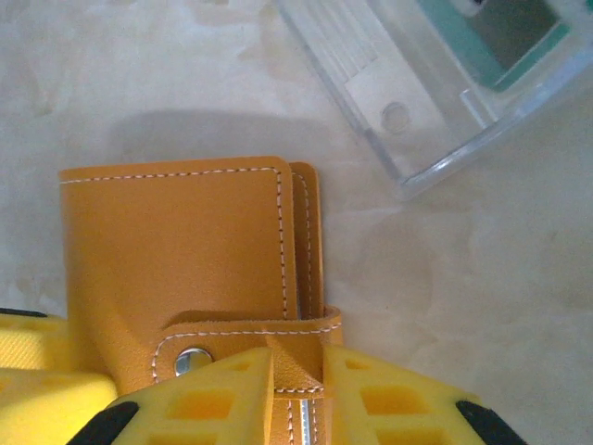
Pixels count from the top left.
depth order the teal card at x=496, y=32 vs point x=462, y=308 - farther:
point x=462, y=308
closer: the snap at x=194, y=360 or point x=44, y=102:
the snap at x=194, y=360
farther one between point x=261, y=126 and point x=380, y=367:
point x=261, y=126
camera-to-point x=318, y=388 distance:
8.9 cm
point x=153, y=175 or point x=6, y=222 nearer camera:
point x=153, y=175
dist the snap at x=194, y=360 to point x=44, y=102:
12.3 cm
